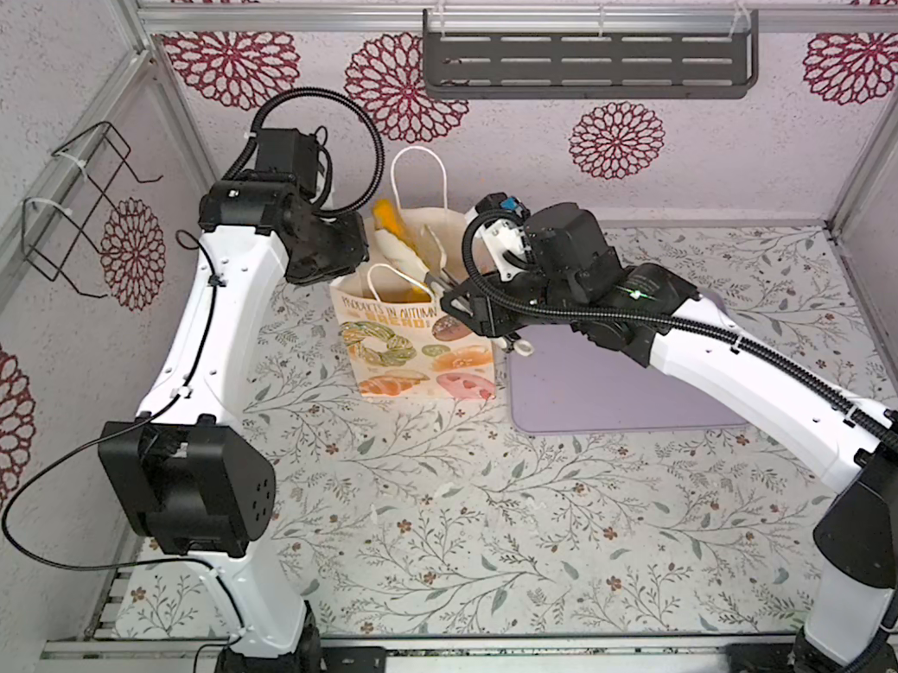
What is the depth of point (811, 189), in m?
1.239
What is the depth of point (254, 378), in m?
1.029
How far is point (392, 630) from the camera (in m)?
0.797
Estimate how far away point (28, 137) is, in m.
0.756
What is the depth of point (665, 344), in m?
0.536
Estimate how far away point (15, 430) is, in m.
0.743
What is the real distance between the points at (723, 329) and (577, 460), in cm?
46.8
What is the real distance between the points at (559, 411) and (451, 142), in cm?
50.8
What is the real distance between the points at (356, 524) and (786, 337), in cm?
74.7
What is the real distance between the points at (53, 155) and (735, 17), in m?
0.929
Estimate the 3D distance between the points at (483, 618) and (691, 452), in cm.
37.4
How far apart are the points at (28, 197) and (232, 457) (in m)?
0.510
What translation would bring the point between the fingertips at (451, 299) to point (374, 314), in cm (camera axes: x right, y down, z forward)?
-10.1, 2.0, 5.2
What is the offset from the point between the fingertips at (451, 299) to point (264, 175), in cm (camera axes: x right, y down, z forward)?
-17.5, -12.5, -12.2
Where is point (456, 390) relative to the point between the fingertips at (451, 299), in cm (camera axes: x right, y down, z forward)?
-1.3, 14.6, 23.6
